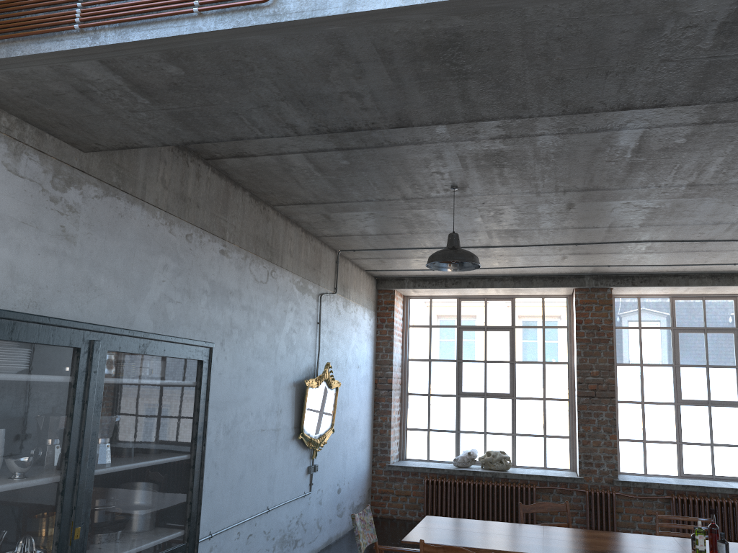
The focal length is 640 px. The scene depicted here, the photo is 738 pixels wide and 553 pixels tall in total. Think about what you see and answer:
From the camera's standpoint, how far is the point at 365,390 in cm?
1014

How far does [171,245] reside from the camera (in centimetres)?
495

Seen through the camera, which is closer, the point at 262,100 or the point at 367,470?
the point at 262,100

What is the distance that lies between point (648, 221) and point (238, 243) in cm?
432

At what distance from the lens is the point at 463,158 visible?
5.19 metres

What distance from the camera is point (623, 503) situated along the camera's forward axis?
9.36 metres

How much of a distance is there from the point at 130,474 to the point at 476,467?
771cm

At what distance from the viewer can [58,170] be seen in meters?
3.81

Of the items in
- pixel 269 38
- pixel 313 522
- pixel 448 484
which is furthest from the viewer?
pixel 448 484

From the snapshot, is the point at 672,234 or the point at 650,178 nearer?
the point at 650,178

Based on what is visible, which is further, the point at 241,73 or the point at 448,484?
the point at 448,484

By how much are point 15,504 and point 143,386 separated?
981 mm

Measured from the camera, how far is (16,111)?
135 inches

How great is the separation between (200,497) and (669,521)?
7.64 m

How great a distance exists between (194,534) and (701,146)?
4.52 m

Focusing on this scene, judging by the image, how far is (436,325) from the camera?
11357 mm

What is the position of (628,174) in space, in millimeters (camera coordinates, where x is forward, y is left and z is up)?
(5442, -2212, 868)

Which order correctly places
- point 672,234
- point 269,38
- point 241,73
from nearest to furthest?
point 269,38
point 241,73
point 672,234

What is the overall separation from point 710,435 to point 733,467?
0.54 metres

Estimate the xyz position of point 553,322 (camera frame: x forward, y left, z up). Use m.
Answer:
(10.83, -3.13, -0.79)

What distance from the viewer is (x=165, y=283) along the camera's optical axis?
15.9 feet

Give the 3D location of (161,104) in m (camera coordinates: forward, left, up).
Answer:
(3.29, 1.07, 0.88)

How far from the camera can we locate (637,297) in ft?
34.5
